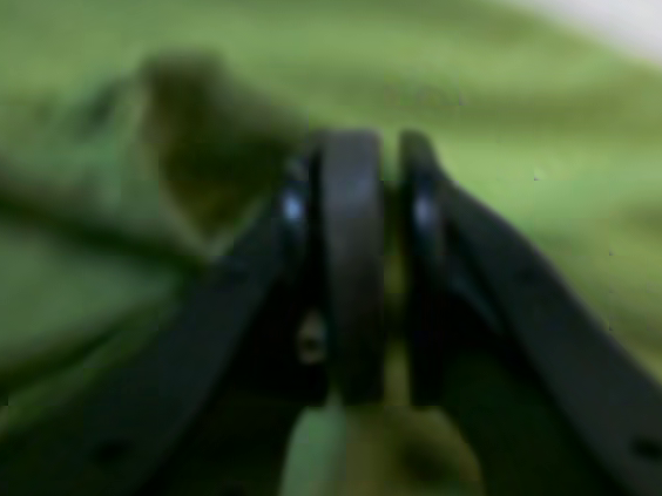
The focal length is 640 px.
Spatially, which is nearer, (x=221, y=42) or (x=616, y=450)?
(x=616, y=450)

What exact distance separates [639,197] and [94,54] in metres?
0.118

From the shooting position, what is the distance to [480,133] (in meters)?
0.136

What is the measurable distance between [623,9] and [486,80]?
0.134 feet

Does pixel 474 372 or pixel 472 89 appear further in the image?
pixel 472 89

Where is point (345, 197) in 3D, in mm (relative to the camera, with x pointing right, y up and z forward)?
(2, 7, 94)

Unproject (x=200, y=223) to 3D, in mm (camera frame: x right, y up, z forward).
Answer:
(-26, 5, 133)

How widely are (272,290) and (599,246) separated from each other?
0.263 feet

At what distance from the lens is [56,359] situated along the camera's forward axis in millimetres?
135

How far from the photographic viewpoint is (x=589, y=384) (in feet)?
0.210

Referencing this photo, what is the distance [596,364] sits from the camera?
0.066 m

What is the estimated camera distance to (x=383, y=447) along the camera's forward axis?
131 mm

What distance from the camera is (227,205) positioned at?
5.27 inches

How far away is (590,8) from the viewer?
5.57 inches

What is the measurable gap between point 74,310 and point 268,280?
0.217ft

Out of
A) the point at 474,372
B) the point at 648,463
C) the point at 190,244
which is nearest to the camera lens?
the point at 648,463

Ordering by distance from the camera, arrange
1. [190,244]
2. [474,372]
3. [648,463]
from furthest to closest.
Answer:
[190,244]
[474,372]
[648,463]

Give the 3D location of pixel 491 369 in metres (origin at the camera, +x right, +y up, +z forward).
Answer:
(0.020, -0.015, 0.079)

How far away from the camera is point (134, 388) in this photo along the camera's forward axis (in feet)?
0.225

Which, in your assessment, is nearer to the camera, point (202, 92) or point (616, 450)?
point (616, 450)

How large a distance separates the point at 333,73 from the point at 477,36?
32mm

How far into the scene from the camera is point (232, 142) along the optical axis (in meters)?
0.133
